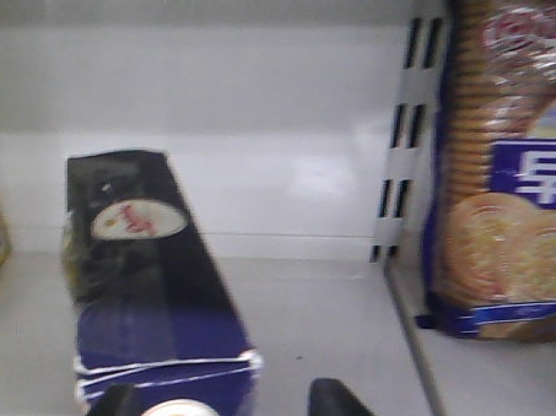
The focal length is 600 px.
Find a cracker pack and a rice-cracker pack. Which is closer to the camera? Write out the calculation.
Cracker pack: pixel (519, 232), depth ≈ 30.7 cm
Rice-cracker pack: pixel (160, 330), depth ≈ 14.6 cm
Comparison: 14.6 < 30.7
Closer: rice-cracker pack
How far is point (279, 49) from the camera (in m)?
0.363
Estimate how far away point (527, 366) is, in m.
0.319
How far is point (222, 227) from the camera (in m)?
0.423
